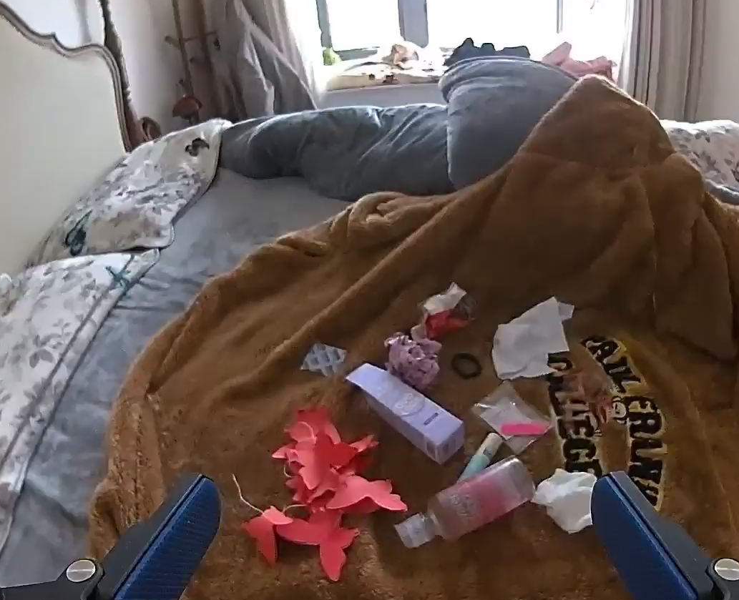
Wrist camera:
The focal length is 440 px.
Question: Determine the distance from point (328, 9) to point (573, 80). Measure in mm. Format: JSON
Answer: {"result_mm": 2753}

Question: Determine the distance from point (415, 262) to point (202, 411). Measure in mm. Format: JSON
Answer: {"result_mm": 332}

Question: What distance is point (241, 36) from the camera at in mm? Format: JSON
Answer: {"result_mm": 1783}

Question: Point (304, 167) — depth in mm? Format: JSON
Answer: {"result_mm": 1033}

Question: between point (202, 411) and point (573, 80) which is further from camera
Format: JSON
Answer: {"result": "point (573, 80)"}

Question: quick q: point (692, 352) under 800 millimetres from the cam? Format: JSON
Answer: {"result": true}

